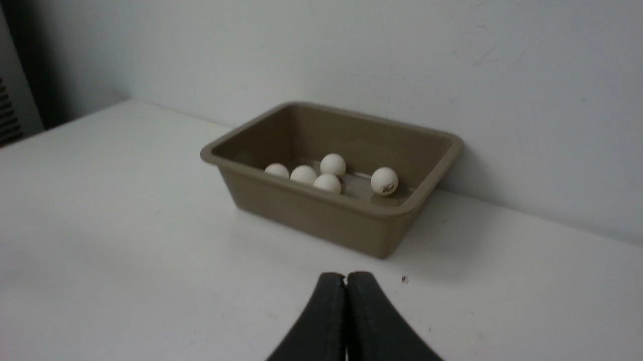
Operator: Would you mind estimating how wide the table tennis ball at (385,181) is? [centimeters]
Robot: 4.0 cm.
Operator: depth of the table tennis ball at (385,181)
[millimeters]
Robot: 660 mm.
